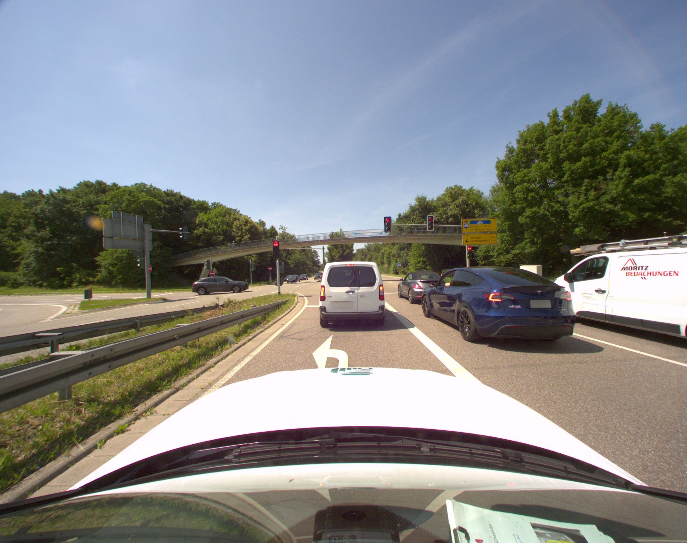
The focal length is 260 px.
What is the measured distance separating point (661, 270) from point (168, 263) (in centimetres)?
5906

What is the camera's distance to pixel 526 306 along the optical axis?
442 cm

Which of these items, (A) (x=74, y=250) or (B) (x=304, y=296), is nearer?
(B) (x=304, y=296)

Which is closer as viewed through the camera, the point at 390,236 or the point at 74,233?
the point at 390,236

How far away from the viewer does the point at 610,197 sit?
17.1 metres

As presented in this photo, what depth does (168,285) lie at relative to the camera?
146ft

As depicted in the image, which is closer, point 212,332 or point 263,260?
point 212,332

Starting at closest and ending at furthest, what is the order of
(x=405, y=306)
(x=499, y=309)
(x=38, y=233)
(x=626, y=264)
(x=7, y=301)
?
(x=499, y=309) < (x=626, y=264) < (x=405, y=306) < (x=7, y=301) < (x=38, y=233)

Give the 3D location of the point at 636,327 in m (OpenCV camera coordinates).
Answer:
(6.22, 1.22, 5.55)

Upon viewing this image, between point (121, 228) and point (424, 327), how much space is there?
21.8 meters

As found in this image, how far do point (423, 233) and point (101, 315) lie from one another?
37.6 m

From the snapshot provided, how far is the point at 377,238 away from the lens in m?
36.1

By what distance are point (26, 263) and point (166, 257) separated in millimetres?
24161

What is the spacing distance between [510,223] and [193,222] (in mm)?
54191

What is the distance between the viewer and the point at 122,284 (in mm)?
43726

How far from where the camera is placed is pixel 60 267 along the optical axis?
4538cm

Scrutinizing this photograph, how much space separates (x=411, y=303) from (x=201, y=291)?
20.3m

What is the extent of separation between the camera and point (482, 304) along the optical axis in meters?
5.01

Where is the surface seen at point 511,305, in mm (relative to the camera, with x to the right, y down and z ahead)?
(3011, 646, 4758)

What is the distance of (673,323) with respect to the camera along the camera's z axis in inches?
189

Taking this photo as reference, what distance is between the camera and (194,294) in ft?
77.5

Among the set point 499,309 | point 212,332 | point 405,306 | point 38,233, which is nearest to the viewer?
point 499,309

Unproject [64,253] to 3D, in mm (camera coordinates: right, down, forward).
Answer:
(-49791, -2856, 44996)
